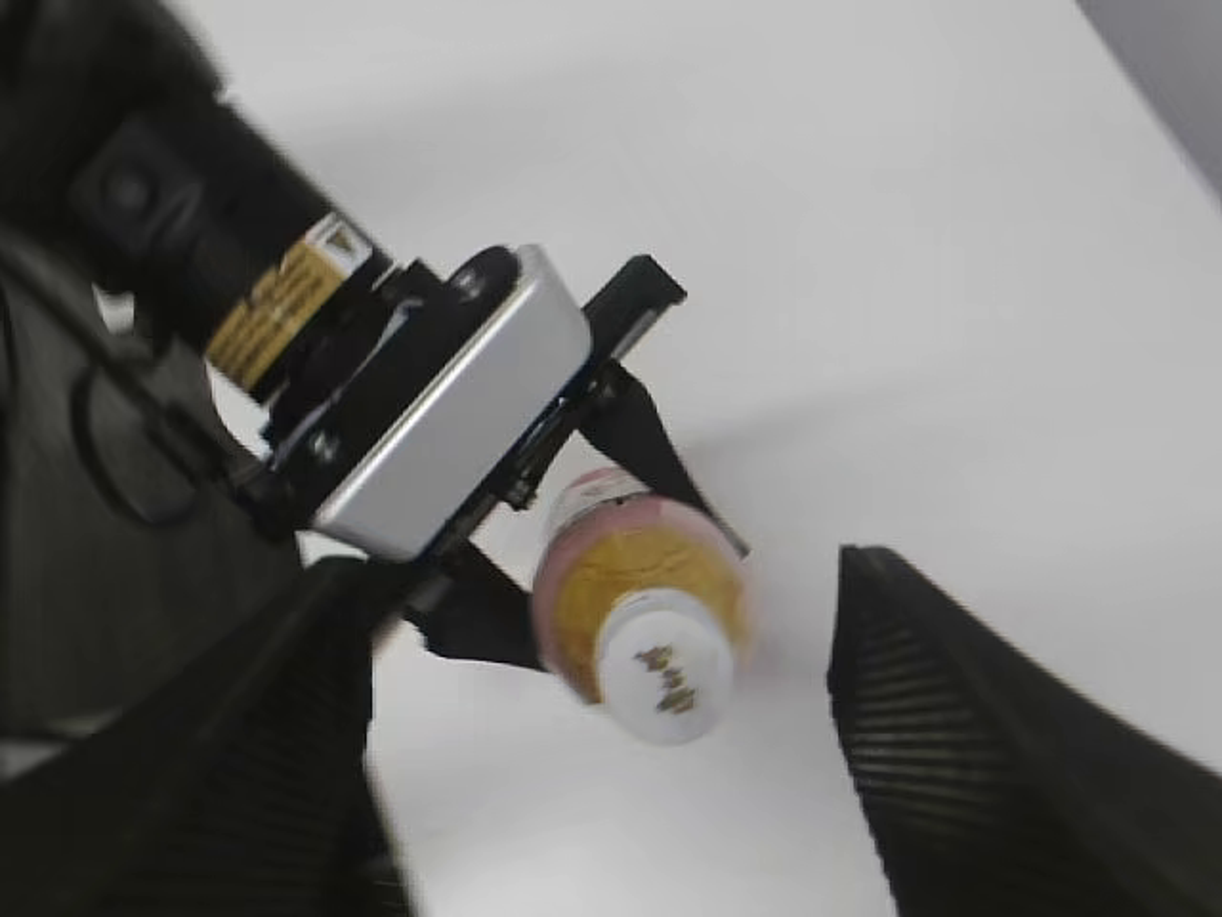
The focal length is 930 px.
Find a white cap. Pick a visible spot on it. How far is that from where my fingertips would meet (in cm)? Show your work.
Where the fingertips would meet: pixel (606, 620), depth ≈ 12.1 cm
White cap: pixel (663, 648), depth ≈ 19.3 cm
Forward = object depth - fingertip depth = 19.3 - 12.1 = 7.2 cm
Right of the fingertips ≈ 1.1 cm
Down from the fingertips ≈ 2.1 cm
Straight-line distance = √(forward² + right² + down²) = √(7.2² + 1.1² + 2.1²) = 7.6 cm
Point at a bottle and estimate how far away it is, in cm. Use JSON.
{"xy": [638, 606], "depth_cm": 20.4}
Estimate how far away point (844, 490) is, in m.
0.474
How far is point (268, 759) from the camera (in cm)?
8.7
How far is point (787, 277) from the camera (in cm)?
52.4
